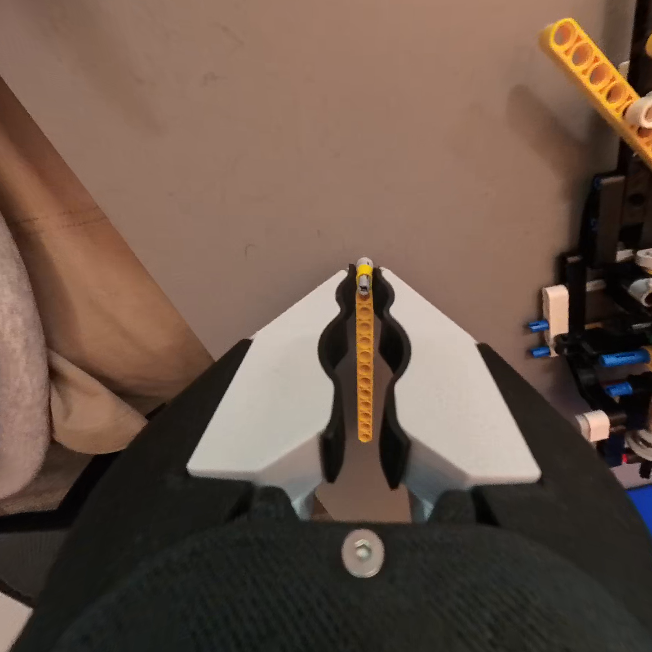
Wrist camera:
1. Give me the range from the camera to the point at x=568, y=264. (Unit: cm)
About 14cm from the camera.
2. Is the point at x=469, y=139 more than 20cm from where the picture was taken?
no
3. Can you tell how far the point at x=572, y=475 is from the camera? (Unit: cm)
Depth: 6cm.
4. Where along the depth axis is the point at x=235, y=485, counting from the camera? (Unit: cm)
7cm or so.
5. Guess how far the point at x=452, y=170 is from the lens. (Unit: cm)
Somewhere near 13cm.
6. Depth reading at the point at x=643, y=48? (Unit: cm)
It's about 9cm away.
